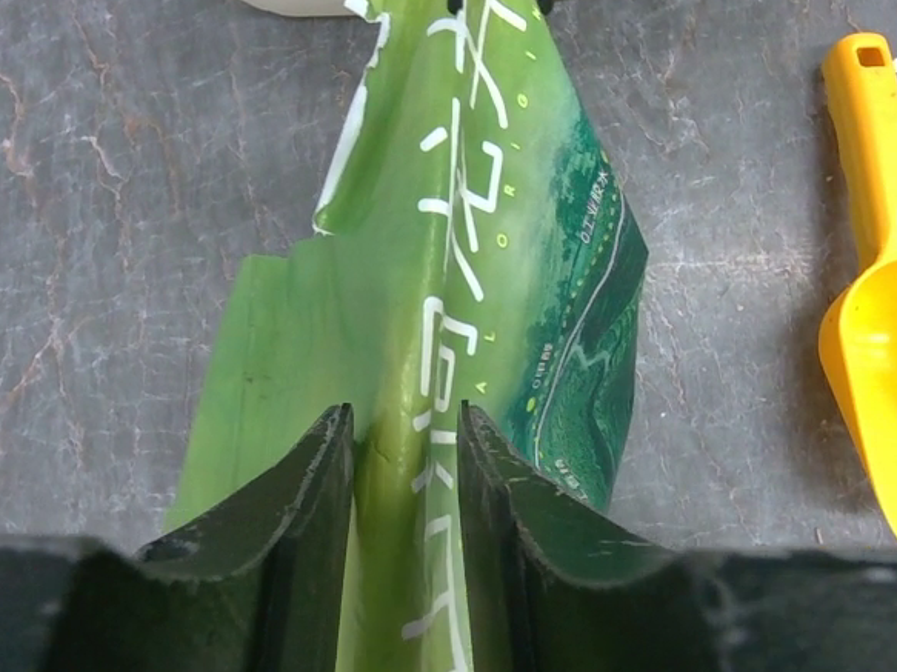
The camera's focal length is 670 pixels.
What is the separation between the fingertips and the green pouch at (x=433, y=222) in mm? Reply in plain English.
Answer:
The gap between the jaw tips and the green pouch is about 45mm.
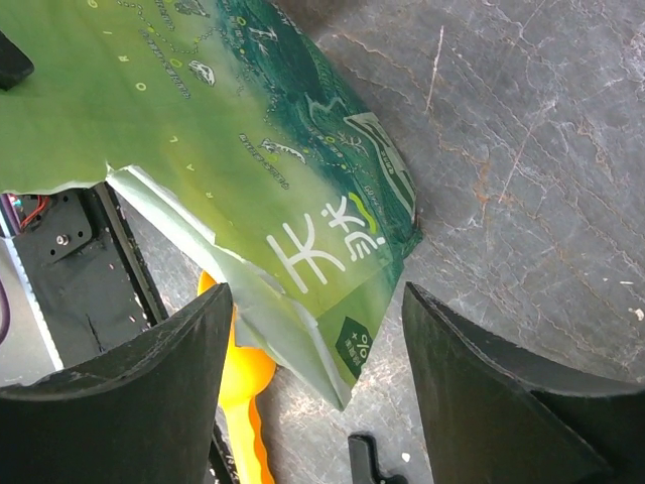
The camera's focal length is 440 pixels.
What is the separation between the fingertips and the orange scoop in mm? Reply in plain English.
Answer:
The gap between the jaw tips and the orange scoop is about 211mm.
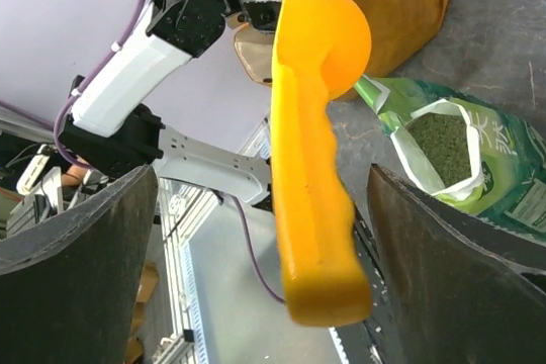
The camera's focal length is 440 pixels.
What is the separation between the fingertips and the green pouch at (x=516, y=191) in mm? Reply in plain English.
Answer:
The gap between the jaw tips and the green pouch is about 352mm.
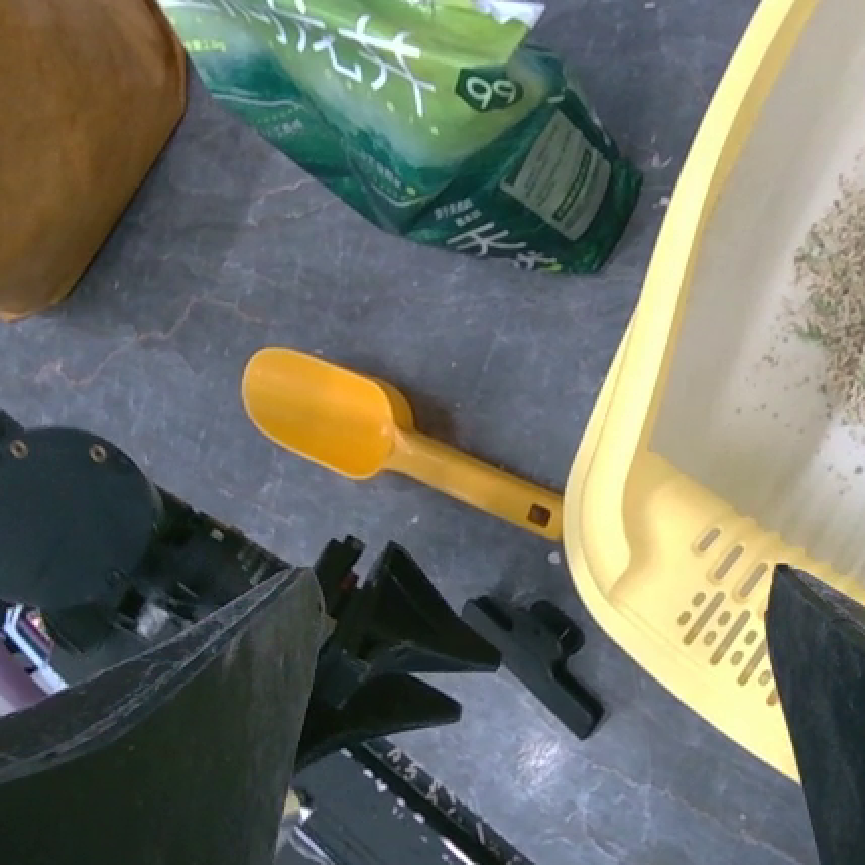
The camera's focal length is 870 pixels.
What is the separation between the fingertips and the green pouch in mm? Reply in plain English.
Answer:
The gap between the jaw tips and the green pouch is about 261mm.
